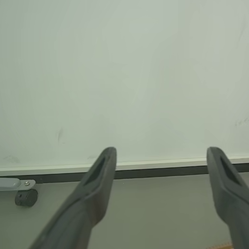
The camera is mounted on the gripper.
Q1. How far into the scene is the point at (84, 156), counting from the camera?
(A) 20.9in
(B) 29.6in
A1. B

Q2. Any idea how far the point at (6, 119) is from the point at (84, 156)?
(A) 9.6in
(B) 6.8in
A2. A

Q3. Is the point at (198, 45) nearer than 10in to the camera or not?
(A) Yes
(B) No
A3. B

